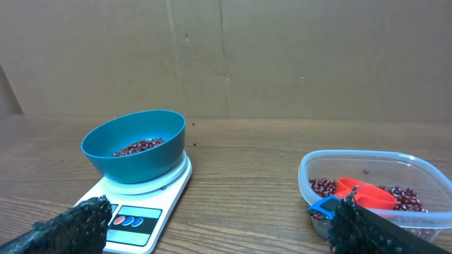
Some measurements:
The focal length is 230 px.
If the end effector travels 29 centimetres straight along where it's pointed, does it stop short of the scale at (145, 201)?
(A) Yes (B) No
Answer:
B
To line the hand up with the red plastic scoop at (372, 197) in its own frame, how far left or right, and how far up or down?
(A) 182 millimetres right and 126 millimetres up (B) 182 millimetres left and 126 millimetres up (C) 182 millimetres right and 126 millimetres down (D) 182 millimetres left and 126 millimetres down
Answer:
C
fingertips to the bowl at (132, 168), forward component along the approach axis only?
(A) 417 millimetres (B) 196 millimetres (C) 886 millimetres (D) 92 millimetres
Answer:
B
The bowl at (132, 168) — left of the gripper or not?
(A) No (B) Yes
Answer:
B
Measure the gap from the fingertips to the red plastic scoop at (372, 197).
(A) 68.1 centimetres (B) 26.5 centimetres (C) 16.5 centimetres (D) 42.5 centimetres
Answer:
B
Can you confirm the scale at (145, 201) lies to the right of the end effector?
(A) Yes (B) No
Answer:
B
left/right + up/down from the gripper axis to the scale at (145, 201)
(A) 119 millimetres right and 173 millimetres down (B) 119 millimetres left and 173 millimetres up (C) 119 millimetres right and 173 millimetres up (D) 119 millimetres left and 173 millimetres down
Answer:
D
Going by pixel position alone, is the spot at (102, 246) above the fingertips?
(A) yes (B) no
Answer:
B
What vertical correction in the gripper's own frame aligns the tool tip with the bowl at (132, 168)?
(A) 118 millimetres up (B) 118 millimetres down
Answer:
B
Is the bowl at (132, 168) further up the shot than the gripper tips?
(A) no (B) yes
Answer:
B
